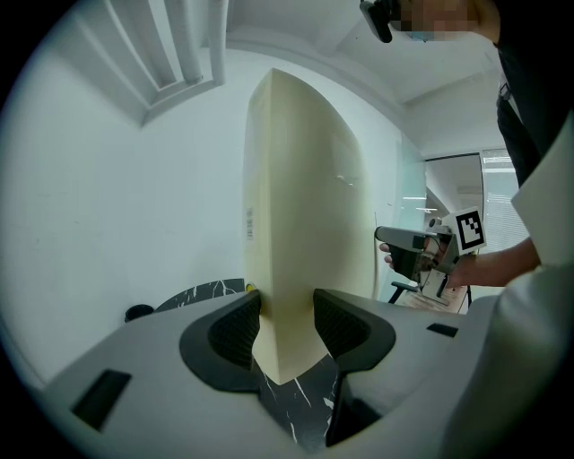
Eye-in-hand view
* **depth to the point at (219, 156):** 798 millimetres
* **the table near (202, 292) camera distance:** 546 millimetres
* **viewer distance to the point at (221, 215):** 839 millimetres
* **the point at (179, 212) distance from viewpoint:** 755 millimetres
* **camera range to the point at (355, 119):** 1090 millimetres
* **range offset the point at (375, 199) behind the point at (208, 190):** 447 millimetres
